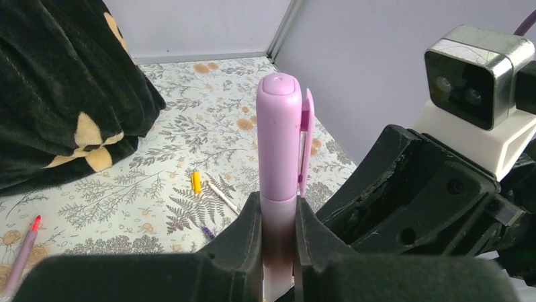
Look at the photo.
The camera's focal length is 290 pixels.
Which side edge of the image is the yellow cap @ column 196, row 184 not nearer to than the pen @ column 285, row 112, left or right?

right

If the robot clears objects from left to right in the image, which does it pick first, the pen @ column 285, row 112 or the yellow cap @ column 196, row 184?

the yellow cap

A rope from the camera is just long enough to reach the yellow cap @ column 196, row 184. Would it reach the pen @ column 285, row 112 too?

yes

If someone wrongly assumed the yellow cap @ column 196, row 184 and the pen @ column 285, row 112 were equally far from the camera, would they overestimate or underestimate how big the pen @ column 285, row 112 is compared with the yellow cap @ column 196, row 184?

overestimate

